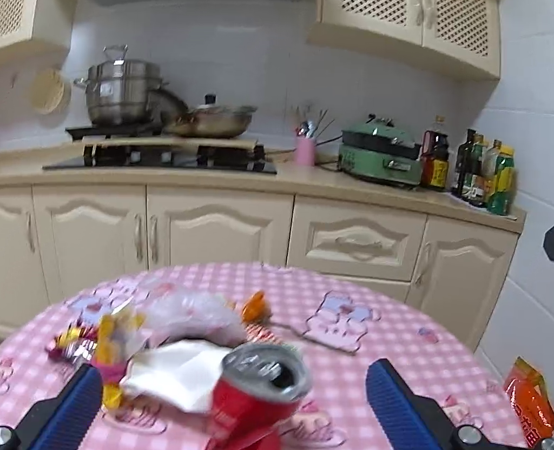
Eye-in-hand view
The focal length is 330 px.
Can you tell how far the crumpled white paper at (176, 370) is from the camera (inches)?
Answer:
Roughly 8.9 in from the viewpoint.
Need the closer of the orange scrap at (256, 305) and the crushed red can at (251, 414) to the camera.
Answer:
The crushed red can, it seems.
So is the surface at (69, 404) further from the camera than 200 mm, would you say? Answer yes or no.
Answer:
No.
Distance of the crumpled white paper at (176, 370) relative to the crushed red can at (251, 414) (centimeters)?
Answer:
roughly 10.3 cm
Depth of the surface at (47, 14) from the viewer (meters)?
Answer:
About 0.949 m.
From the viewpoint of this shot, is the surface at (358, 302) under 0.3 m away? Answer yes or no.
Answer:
No.
